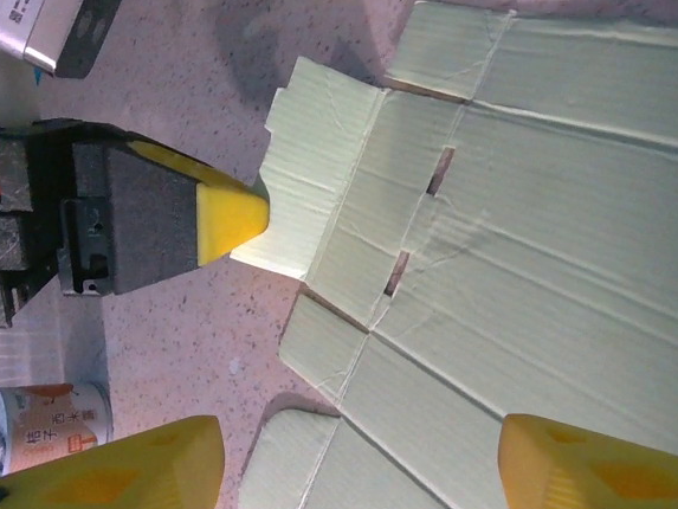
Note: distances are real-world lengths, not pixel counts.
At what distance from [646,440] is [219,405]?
0.204m

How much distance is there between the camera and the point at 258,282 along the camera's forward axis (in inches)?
9.83

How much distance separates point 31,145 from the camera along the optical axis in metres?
0.150

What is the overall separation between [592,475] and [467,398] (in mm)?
106

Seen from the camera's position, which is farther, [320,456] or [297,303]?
[297,303]

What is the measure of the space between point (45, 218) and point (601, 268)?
0.190 m

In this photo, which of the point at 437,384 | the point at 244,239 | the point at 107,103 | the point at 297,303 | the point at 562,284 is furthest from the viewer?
the point at 107,103

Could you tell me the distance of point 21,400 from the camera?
0.993 ft

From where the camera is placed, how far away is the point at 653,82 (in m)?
0.143

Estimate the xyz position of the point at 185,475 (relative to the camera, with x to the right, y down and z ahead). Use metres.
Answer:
(-0.025, 0.036, 0.075)

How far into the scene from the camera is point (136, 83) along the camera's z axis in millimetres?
377

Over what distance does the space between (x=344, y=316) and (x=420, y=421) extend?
0.057 meters

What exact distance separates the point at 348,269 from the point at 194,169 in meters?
0.078

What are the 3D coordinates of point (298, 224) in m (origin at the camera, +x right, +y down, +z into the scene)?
(-0.019, -0.014, 0.217)

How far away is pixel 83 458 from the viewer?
2.86 inches

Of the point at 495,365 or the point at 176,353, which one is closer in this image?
the point at 495,365

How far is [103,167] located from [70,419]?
0.728 ft

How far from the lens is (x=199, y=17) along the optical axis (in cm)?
32.8

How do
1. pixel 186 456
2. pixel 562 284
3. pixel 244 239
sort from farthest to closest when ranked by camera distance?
pixel 244 239, pixel 562 284, pixel 186 456

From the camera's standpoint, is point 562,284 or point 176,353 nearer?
point 562,284

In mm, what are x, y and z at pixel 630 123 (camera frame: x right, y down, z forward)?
(93, -42, 146)

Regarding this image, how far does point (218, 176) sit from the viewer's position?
8.01 inches

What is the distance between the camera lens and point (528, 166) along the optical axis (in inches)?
6.49
